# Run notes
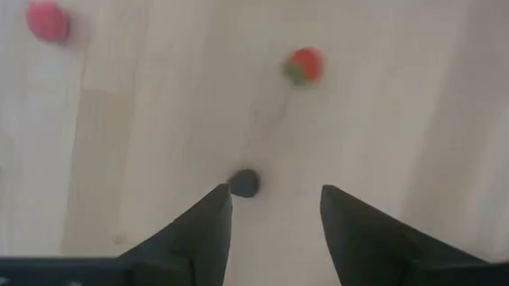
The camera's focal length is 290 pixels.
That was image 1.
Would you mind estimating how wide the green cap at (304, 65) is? 0.029 meters
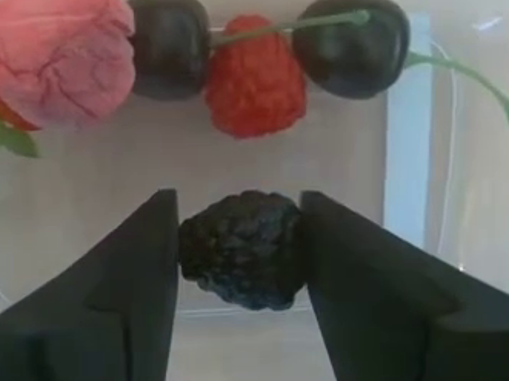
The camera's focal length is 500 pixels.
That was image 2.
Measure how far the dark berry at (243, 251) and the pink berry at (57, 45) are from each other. 0.052 meters
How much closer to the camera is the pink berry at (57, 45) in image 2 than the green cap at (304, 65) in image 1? 0.144 meters
